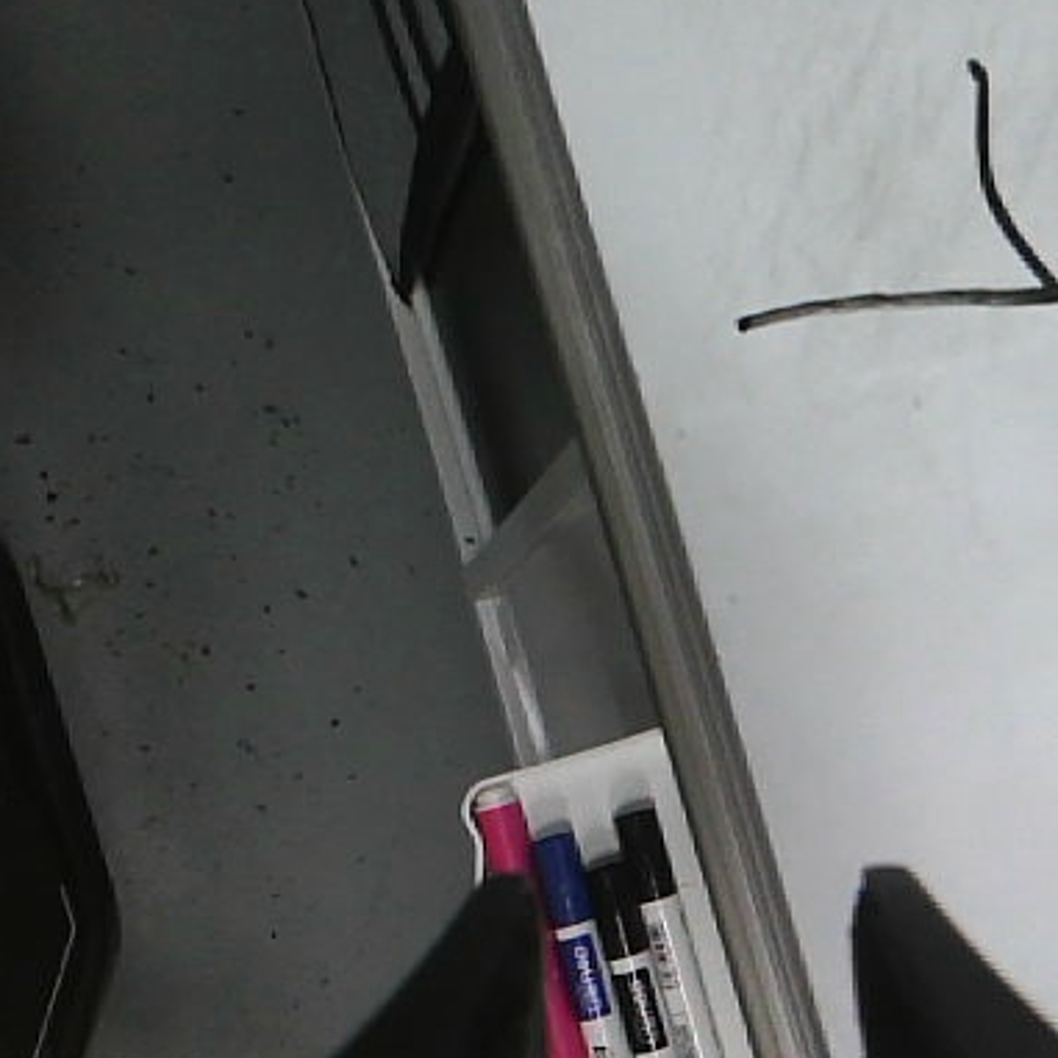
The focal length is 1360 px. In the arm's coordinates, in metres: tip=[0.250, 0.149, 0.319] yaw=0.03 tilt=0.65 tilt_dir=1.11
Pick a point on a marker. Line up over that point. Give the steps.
Marker: pixel (637, 828)
Spot straight below the gripper: (271, 908)
Offset right in the image ~ 0.098 m
Offset up in the image ~ 0.026 m
Image right, in the arm's axes = (cos(yaw), sin(yaw)) = (cos(0.03), sin(0.03)) = (1.000, 0.030)
Image up, in the arm's axes = (-sin(yaw), cos(yaw)) = (-0.030, 1.000)
Move = offset right * image right + offset up * image up = 0.098 * (1.000, 0.030) + 0.026 * (-0.030, 1.000) = (0.097, 0.029) m
New position = tip + move = (0.250, 0.149) + (0.097, 0.029) = (0.347, 0.178) m
Length of the move = sqrt(0.097**2 + 0.029**2) = 0.101 m
Lined up already (within 0.02 m)? 0.101 >= 0.02, so no
